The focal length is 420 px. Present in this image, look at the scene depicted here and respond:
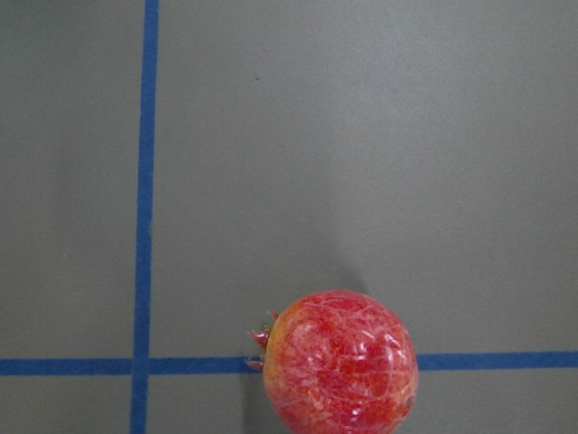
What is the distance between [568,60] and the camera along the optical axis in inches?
11.31

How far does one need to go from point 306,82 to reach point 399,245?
12.6 centimetres

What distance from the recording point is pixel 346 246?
10.63 inches

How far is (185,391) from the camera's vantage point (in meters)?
0.26

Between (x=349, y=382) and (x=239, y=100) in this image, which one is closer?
(x=349, y=382)

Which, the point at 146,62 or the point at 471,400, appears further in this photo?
the point at 146,62

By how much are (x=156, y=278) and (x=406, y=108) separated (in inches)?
7.89

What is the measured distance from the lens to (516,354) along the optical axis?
26.0 cm

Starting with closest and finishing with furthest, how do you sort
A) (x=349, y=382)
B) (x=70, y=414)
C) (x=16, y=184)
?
(x=349, y=382)
(x=70, y=414)
(x=16, y=184)

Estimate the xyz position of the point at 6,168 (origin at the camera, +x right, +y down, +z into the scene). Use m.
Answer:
(-0.190, -0.031, 0.279)

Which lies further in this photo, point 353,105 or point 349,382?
point 353,105

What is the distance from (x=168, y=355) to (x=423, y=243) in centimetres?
17.6

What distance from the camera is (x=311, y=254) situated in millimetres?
269

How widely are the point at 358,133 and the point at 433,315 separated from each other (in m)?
0.13

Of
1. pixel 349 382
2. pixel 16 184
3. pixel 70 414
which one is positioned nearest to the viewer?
pixel 349 382

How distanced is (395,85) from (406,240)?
107mm

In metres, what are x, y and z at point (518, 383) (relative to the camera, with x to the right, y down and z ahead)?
(0.142, 0.104, 0.258)

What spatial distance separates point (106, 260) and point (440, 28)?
0.906ft

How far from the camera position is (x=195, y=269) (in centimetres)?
26.8

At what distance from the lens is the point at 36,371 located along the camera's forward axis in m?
0.26

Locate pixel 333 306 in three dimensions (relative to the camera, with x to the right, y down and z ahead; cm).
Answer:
(2.2, 4.4, 20.4)

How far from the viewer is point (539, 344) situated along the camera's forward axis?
26.1cm

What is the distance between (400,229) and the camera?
0.890 feet
